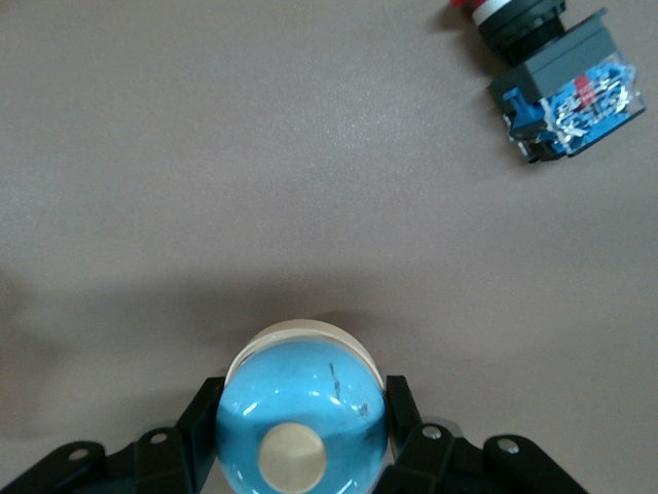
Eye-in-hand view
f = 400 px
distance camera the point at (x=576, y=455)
18.4 cm

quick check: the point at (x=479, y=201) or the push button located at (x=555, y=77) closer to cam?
the push button located at (x=555, y=77)

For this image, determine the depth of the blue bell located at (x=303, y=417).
12.0 cm

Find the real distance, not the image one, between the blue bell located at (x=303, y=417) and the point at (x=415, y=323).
7.3 cm

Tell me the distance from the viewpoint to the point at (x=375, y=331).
17.4 cm

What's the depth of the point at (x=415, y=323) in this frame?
17.4 cm

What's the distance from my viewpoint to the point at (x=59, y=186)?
16.2 cm

